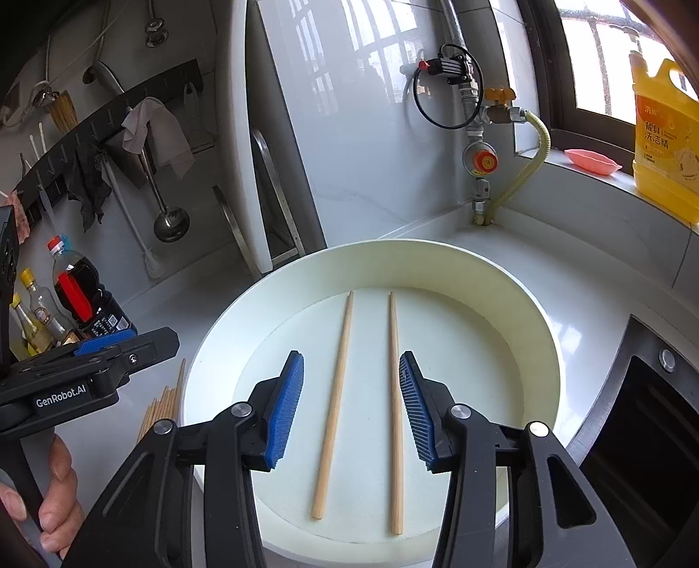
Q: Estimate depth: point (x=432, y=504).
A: Around 133 millimetres.
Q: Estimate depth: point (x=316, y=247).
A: Around 358 millimetres.
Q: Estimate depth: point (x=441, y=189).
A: Around 398 millimetres.
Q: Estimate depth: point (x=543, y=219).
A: Around 340 millimetres.
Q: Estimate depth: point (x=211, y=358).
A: Around 220 millimetres.
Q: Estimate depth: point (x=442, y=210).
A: Around 419 millimetres.
